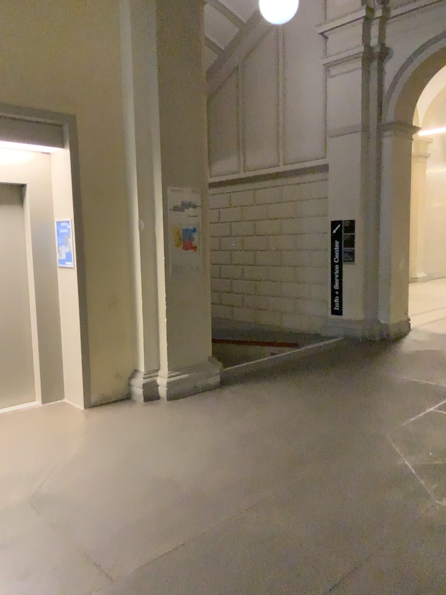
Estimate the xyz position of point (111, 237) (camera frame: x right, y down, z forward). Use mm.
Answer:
(-1096, -571, 4832)

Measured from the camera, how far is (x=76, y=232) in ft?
15.0

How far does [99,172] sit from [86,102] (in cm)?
62

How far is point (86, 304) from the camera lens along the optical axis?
4.62 m

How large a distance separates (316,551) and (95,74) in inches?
168

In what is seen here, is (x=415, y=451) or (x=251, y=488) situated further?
(x=415, y=451)

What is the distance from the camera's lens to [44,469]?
134 inches

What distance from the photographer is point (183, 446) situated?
147 inches

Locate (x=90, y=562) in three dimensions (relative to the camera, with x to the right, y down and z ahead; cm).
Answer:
(-65, 129, 241)

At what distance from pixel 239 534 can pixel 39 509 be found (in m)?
1.20

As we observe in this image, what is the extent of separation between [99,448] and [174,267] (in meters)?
1.91

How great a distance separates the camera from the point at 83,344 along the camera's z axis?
4.67 metres

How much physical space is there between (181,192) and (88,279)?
4.13 ft

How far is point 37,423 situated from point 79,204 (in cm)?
197

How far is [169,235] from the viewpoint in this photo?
4.85 m

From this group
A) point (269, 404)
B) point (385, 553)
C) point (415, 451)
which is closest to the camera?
point (385, 553)

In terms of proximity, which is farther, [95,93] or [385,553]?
[95,93]

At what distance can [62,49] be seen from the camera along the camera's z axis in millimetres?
4355

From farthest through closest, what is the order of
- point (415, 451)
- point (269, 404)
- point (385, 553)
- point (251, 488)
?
point (269, 404) → point (415, 451) → point (251, 488) → point (385, 553)

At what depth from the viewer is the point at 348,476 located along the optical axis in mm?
3227

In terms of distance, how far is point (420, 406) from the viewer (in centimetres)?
440

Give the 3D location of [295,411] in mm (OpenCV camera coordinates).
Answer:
(629, 1023, 4391)
